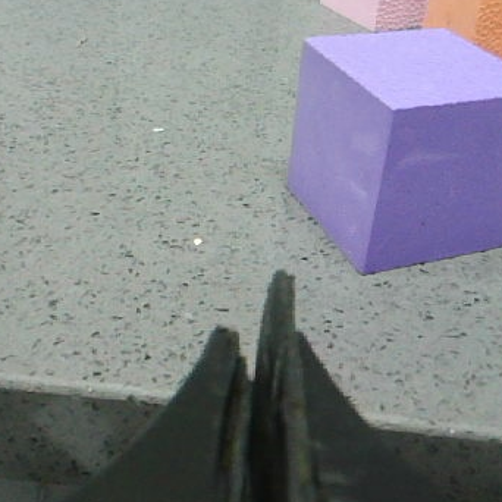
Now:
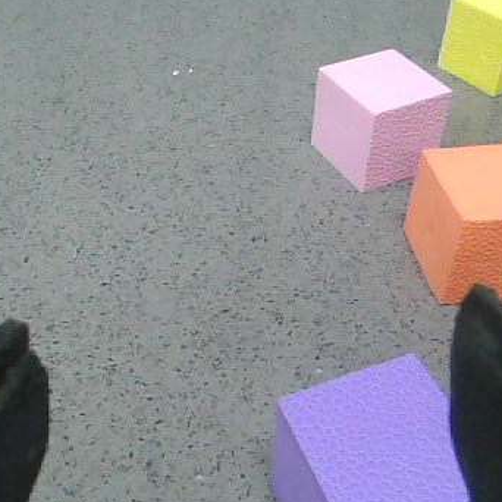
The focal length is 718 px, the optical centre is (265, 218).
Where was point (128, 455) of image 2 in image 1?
[134, 160]
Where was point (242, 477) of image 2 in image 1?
[257, 180]
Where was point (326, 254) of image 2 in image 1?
hidden
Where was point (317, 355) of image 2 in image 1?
hidden
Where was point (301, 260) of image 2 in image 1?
hidden
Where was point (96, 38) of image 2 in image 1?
out of view
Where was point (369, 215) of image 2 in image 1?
hidden
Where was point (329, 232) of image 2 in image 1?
hidden
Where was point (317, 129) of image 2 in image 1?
out of view
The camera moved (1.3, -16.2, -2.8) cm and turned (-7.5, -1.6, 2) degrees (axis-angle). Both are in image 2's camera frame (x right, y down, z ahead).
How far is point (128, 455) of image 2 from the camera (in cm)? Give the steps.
Match in image 1: (134, 160)
Lens distortion: small
With the camera's turn undone = (134, 160) rotated by (7.5, 1.6, -2) degrees = (149, 69)
Shift in y = 69 − 455 = -386 px
Pixels from centre = 69 − 218 = -149 px
Depth = (focal length × move down − pixels from centre × move ahead) / shift = (718 × (-16.2) − (-149) × (-2.8)) / (-386) = (-11631.6 − 417.2) / (-386) = -12048.8 / (-386) = 31.2 cm
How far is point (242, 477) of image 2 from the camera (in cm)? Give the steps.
Match in image 1: (257, 180)
Lens distortion: small
With the camera's turn undone = (257, 180) rotated by (7.5, 1.6, -2) degrees = (274, 85)
Shift in y = 85 − 477 = -392 px
Pixels from centre = 85 − 218 = -133 px
Depth = (focal length × move down − pixels from centre × move ahead) / shift = (718 × (-16.2) − (-133) × (-2.8)) / (-392) = (-11631.6 − 372.4) / (-392) = -12004 / (-392) = 30.6 cm
